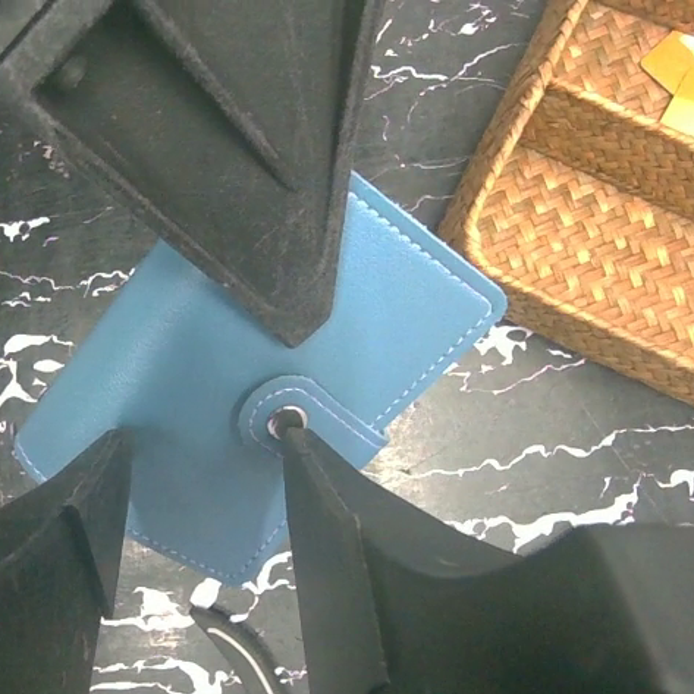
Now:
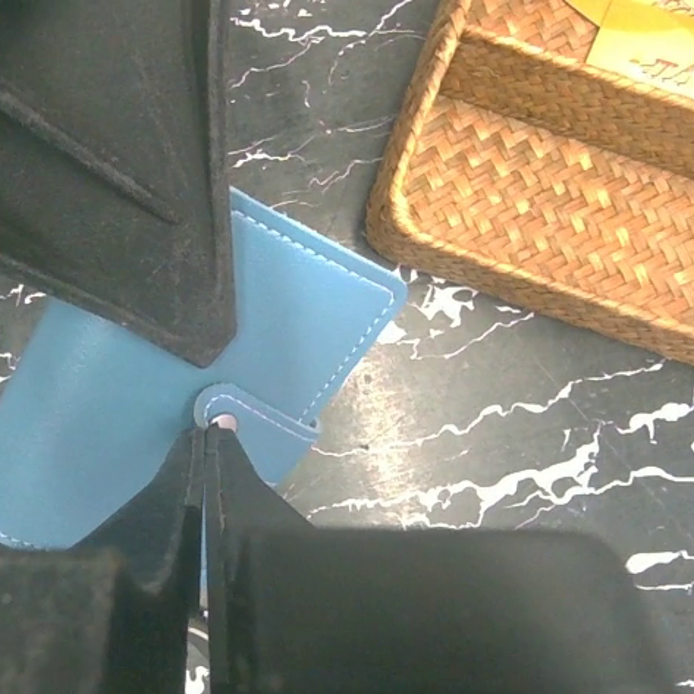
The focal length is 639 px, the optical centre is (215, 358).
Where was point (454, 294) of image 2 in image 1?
[508, 333]
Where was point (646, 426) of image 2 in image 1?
[686, 482]
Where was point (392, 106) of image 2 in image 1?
[466, 148]
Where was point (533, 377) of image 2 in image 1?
[578, 422]
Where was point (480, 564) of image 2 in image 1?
on the gripper
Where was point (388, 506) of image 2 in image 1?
hidden
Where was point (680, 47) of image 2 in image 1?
out of view
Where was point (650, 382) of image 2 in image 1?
out of view
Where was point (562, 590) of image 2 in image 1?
on the gripper
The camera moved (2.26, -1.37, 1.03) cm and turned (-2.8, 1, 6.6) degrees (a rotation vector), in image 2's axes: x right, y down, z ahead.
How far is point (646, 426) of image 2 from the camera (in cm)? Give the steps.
In image 1: (686, 482)
Lens distortion: too large to triangulate
Estimated depth ≈ 30.9 cm
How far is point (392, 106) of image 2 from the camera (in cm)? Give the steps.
In image 1: (466, 148)
Lens distortion: small
Without the rotation = (466, 148) rotated by (2.8, -1, -6.6) degrees = (430, 87)
Disparity in x = 430 − 392 = 38 px
Pixels from centre = 430 − 215 = 215 px
Depth = (focal length × move right − pixels from centre × move ahead) ÷ disparity = (639 × 2.26 − 215 × 1.03) ÷ 38 = (1444.14 − 221.45) ÷ 38 = 1222.69 ÷ 38 = 32.2 cm
